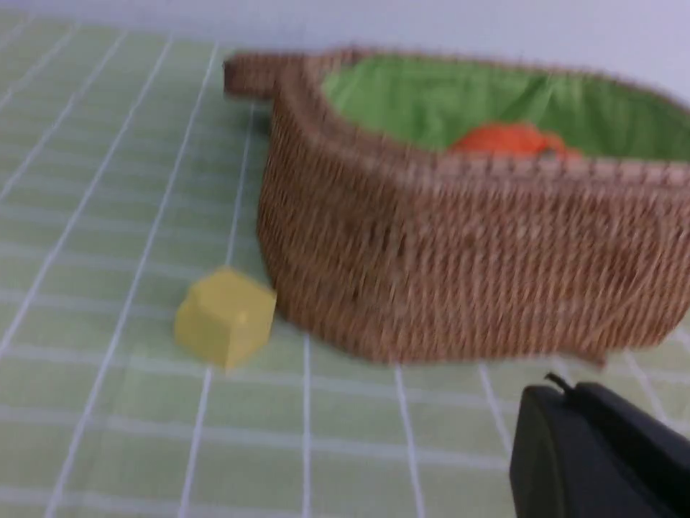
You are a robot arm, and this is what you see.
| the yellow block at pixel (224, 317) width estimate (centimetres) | 4.7 |
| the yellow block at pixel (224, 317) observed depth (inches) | 11.7 |
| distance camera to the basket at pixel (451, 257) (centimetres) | 29.8 |
